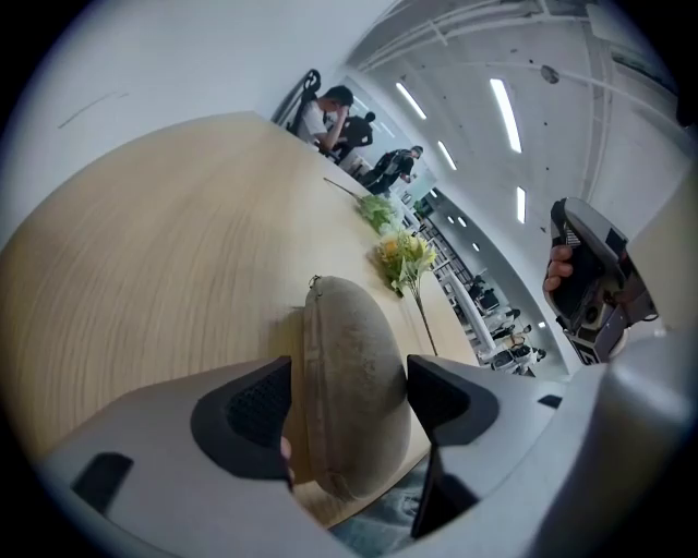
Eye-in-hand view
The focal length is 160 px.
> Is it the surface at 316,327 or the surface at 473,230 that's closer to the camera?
the surface at 316,327
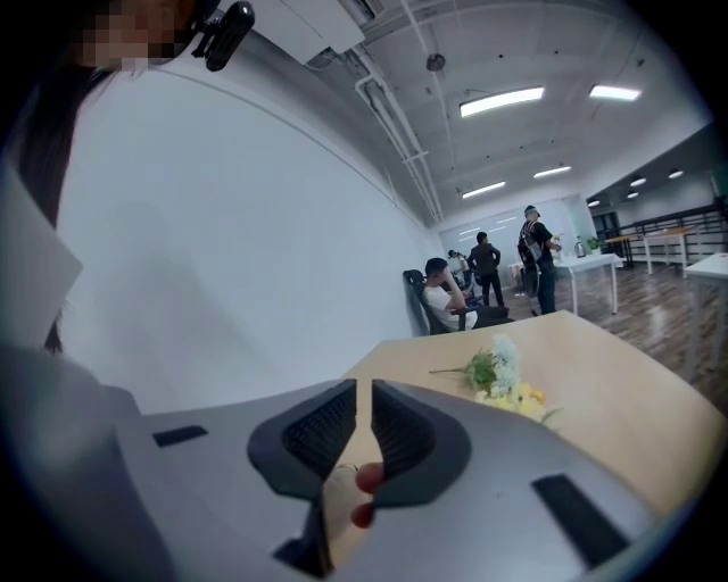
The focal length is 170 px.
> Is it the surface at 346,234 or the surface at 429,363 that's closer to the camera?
the surface at 429,363
